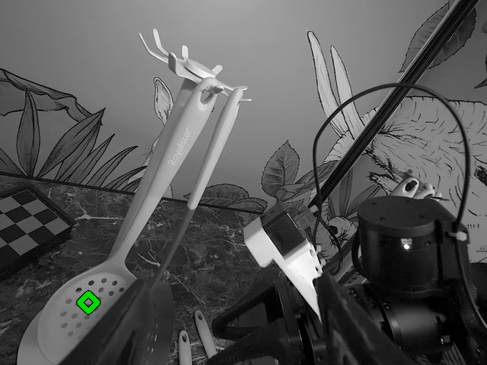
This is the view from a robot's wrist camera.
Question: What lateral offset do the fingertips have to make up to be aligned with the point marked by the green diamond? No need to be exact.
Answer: 16 cm left

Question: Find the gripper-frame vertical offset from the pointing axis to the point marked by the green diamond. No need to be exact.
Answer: 18 cm down

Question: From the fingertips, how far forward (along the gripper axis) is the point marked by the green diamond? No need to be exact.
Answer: 11 cm

